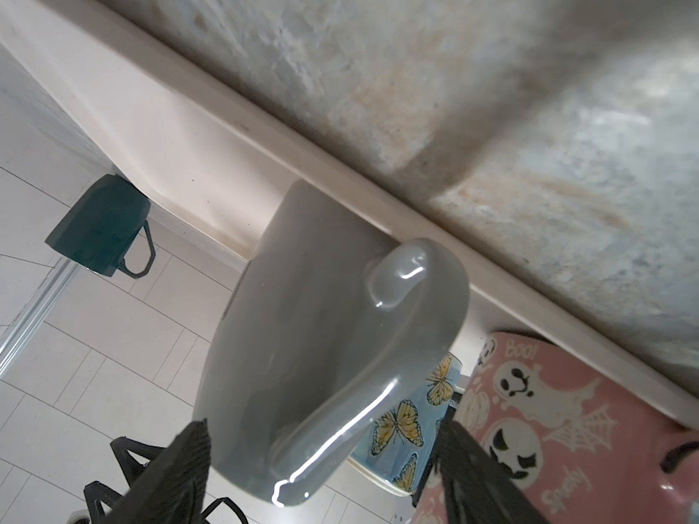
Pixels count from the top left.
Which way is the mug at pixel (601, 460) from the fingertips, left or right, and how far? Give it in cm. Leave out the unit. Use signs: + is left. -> -10
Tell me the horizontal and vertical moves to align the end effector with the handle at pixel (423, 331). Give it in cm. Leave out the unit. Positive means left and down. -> [-3, -3]
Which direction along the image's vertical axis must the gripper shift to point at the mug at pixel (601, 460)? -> down
